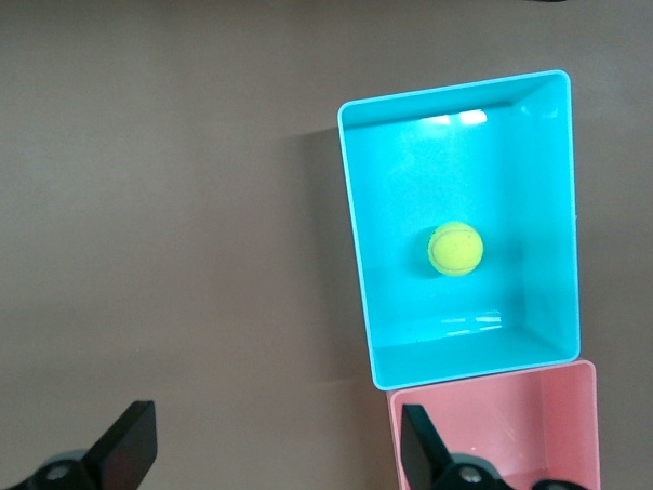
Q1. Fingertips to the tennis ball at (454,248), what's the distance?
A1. Around 14.9 inches, I'd say.

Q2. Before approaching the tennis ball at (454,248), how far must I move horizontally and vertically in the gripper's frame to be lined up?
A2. The gripper should go 7.2 inches to the right and 1.5 inches up.

